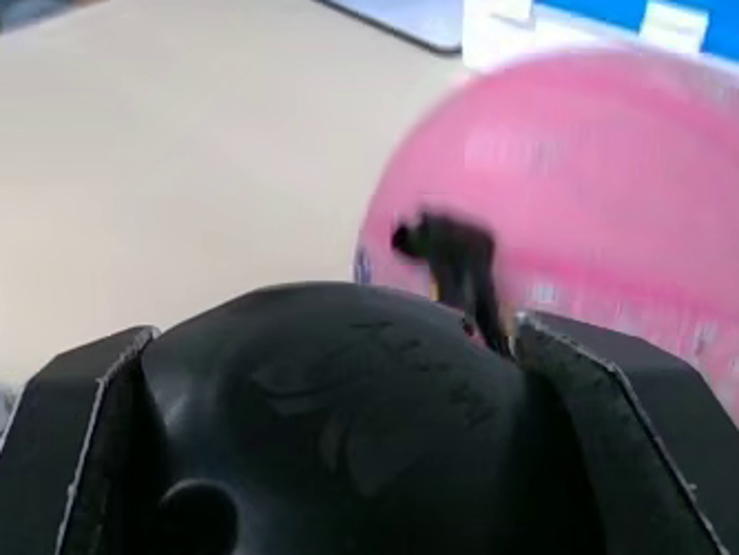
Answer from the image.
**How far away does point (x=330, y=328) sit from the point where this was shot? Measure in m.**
0.085

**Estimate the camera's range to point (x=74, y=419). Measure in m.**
0.070

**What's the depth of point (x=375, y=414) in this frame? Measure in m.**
0.077

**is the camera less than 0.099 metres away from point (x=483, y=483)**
Yep

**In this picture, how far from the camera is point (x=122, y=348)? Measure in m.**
0.085

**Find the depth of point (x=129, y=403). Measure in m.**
0.080

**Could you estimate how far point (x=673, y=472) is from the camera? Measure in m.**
0.067

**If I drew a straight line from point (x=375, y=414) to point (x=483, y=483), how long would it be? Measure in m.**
0.011

